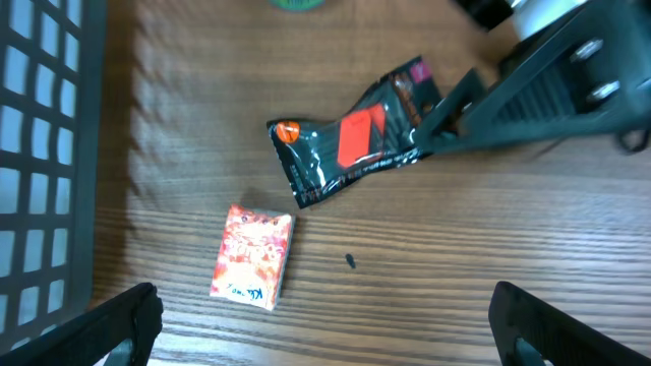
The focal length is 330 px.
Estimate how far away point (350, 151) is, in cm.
26.6
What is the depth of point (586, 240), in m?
0.272
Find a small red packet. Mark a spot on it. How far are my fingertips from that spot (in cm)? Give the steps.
Where the fingertips would meet: pixel (322, 300), depth ≈ 9.5 cm
Small red packet: pixel (254, 250), depth ≈ 24.6 cm
Forward = object depth − fingertip depth = 24.6 − 9.5 = 15.1 cm
Right of the fingertips ≈ -5.2 cm
Down from the fingertips ≈ 1.6 cm
Distance = √(forward² + right² + down²) = √(15.1² + (-5.2)² + 1.6²) = 16.1 cm
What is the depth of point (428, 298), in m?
0.271
